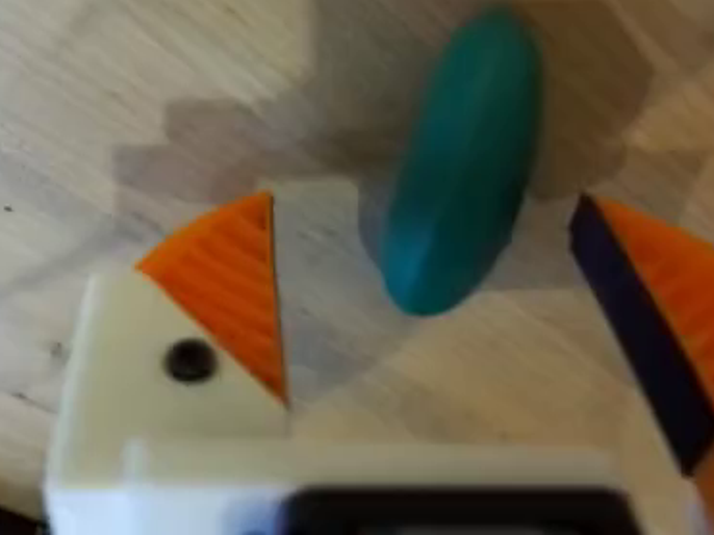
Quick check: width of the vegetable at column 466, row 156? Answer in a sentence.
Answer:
The true width of the vegetable at column 466, row 156 is 3.1 centimeters.
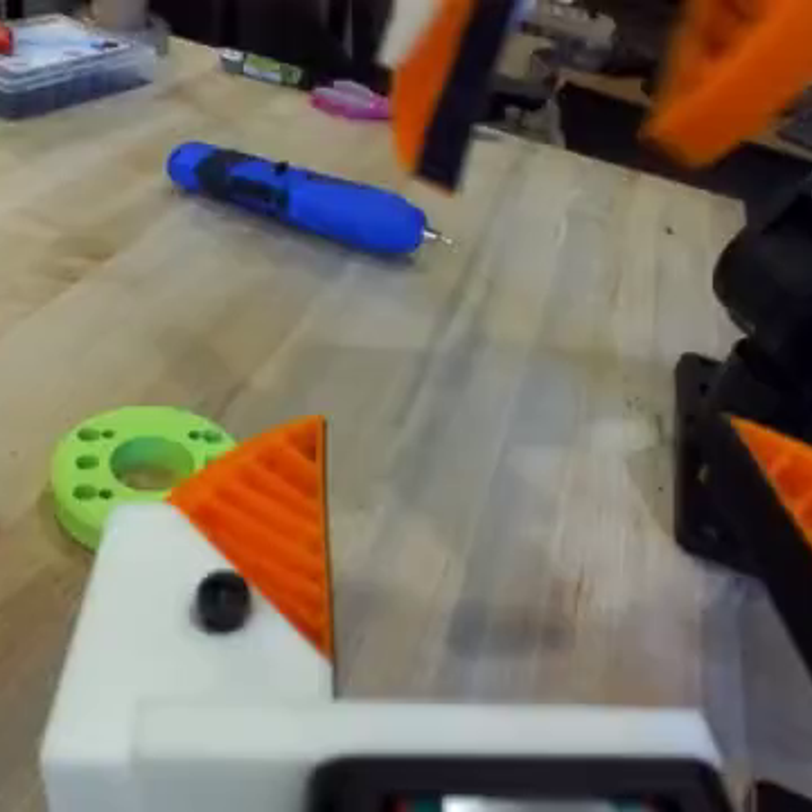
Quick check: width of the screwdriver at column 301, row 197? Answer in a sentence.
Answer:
The true width of the screwdriver at column 301, row 197 is 4.6 centimeters.
